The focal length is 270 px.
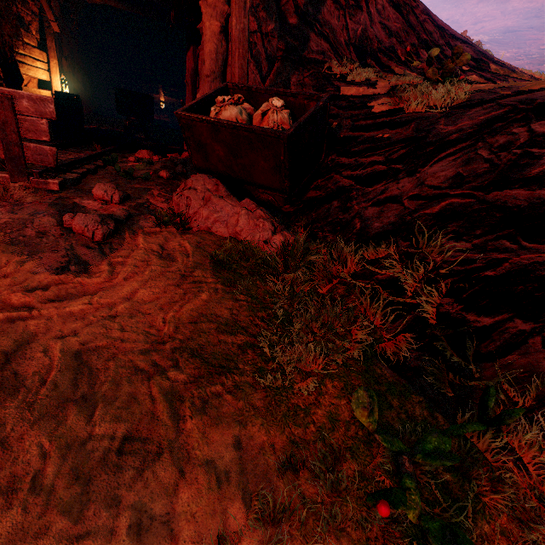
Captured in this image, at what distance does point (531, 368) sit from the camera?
1.51 m

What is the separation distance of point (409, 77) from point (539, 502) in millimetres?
5794

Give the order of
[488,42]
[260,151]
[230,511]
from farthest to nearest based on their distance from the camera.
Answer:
[488,42] → [260,151] → [230,511]

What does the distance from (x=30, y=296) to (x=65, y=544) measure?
1.59 meters

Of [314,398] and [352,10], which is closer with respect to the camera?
[314,398]

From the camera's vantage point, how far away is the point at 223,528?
1.05 meters

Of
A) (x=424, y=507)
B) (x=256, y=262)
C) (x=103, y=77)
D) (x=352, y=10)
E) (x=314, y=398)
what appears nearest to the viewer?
(x=424, y=507)

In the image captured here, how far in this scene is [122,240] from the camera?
2699 mm

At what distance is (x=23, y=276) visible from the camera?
2.09m

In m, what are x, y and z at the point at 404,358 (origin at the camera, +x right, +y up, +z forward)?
(0.91, -0.59, 1.88)

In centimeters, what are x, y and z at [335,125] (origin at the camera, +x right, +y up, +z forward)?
(94, 221, 411)

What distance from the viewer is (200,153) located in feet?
11.1

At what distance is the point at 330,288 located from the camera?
2555 mm

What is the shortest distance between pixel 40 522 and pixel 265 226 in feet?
8.32

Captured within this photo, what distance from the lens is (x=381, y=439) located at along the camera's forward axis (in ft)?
4.10

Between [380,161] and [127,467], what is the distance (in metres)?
3.40

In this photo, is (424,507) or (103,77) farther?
(103,77)

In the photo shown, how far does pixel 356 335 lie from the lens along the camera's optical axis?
2.01m

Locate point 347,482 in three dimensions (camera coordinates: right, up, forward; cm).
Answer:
(35, -97, 126)

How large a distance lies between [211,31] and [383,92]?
10.1 ft

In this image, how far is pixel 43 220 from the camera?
102 inches

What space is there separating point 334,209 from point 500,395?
216 cm

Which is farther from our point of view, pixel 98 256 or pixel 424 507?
pixel 98 256
